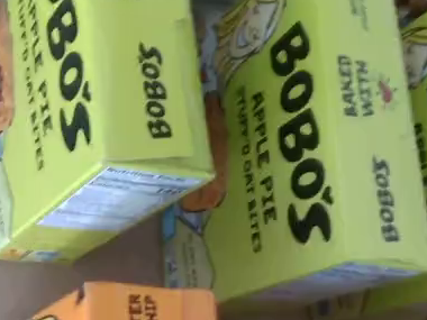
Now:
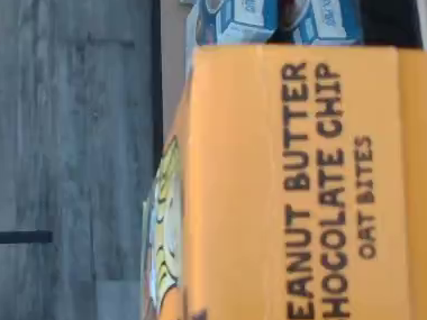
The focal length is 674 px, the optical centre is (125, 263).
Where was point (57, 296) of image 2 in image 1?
out of view
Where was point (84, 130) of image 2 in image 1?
out of view
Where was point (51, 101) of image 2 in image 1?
out of view
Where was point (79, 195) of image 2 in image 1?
out of view
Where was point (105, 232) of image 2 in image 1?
out of view
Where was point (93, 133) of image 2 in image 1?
out of view
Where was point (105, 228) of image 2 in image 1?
out of view
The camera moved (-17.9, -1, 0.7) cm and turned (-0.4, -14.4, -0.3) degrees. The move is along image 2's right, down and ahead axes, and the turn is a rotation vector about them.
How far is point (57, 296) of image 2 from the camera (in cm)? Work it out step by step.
In image 1: out of view, so can't triangulate
Estimated depth ≈ 105.1 cm
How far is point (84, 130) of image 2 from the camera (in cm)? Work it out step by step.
In image 1: out of view, so can't triangulate
Estimated depth ≈ 112.4 cm
